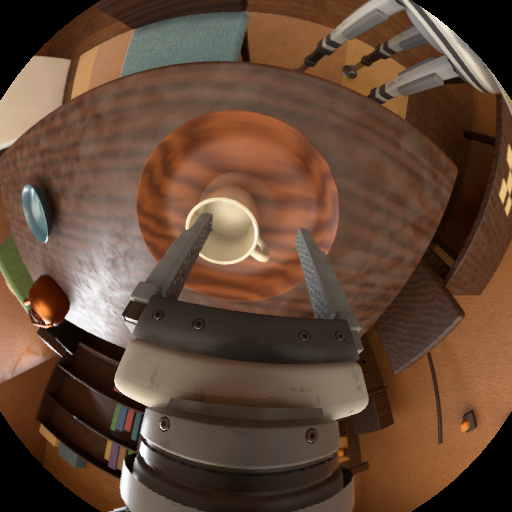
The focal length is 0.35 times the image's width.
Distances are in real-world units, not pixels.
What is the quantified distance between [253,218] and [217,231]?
0.105 meters

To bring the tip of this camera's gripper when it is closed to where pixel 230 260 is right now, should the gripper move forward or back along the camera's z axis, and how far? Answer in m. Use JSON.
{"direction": "forward", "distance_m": 0.069}

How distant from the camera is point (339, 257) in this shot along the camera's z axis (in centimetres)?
32.6

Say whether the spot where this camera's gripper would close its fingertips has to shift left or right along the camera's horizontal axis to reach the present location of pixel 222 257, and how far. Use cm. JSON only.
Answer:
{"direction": "left", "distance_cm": 4.5}

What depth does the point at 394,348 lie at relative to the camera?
58.6cm

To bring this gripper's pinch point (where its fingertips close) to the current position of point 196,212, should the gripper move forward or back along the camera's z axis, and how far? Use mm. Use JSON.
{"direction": "forward", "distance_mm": 51}

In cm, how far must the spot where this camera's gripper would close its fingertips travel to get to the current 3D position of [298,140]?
11.4

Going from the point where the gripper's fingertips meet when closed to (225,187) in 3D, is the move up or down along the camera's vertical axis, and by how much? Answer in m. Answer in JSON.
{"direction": "up", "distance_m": 0.069}

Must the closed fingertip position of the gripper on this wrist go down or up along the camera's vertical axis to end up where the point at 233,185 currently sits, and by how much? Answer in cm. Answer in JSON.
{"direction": "up", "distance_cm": 7.7}

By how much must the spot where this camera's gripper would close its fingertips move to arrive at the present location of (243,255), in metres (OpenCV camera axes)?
(-0.015, 0.025, 0.064)

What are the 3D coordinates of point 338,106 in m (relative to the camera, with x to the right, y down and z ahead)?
(0.120, -0.217, 0.178)

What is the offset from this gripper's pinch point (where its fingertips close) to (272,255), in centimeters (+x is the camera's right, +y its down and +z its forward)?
(2.9, 2.5, 13.9)

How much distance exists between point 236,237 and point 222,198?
0.103m

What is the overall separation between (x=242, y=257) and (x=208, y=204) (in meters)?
0.102

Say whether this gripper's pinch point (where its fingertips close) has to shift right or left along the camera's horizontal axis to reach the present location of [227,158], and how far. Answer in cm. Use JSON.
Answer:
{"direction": "left", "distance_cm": 3.8}

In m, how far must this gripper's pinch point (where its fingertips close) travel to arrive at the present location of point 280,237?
0.130

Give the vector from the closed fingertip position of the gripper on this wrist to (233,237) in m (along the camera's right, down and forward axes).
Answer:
(-0.035, -0.004, 0.119)

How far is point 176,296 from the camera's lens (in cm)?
9.2

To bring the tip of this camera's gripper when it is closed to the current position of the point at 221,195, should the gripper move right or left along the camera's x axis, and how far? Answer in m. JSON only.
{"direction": "left", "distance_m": 0.038}

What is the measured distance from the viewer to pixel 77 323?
1.977 ft
